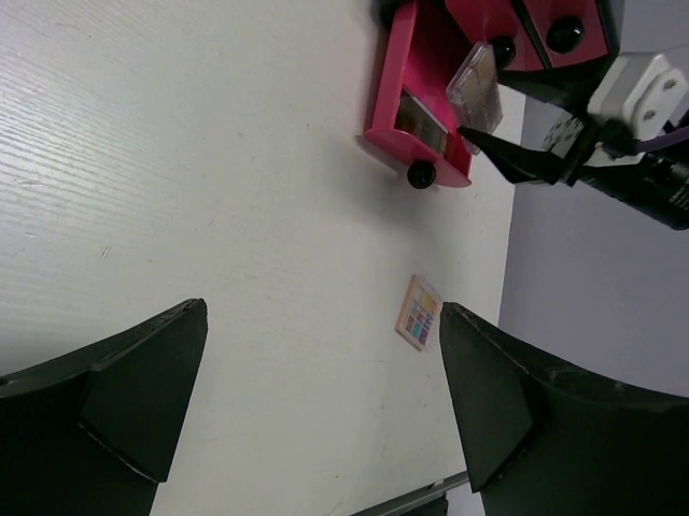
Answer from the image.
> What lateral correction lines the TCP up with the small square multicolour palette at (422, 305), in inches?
About 4.2 in to the right.
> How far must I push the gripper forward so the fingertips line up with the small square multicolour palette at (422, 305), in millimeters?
Roughly 199 mm.
